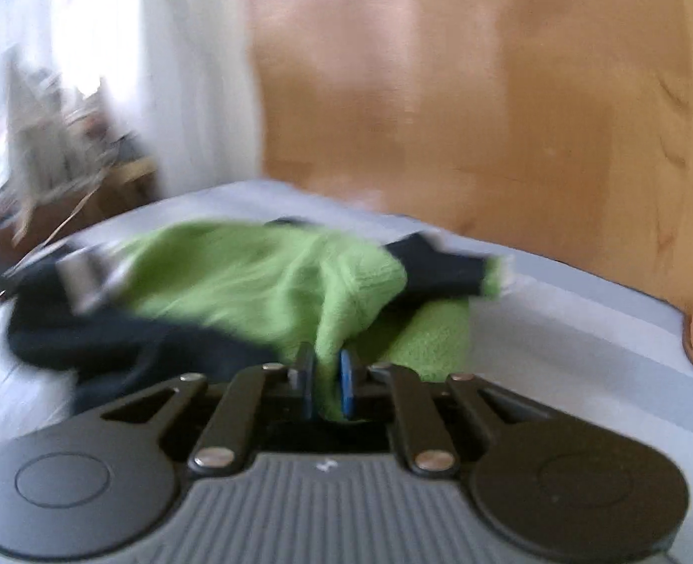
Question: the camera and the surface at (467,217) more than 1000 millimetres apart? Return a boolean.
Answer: false

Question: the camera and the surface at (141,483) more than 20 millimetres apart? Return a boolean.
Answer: true

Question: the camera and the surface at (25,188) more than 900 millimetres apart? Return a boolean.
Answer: false

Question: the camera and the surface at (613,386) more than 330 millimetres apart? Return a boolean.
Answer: false

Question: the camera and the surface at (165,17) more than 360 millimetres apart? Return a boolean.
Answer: true

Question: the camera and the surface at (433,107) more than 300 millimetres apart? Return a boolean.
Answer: true

